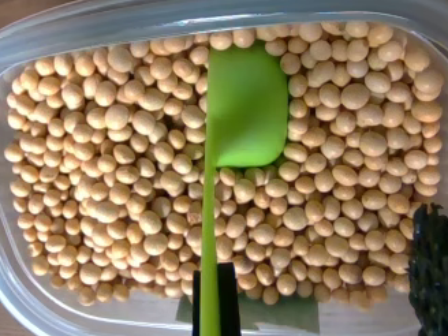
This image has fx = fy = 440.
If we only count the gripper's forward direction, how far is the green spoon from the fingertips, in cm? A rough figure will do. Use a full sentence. The approach-axis offset between the TCP and the green spoon is 5 centimeters.
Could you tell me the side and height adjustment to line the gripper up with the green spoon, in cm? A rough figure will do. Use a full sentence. Before approaching the green spoon, the arm must first move 2 centimeters to the right and 1 centimeter up.
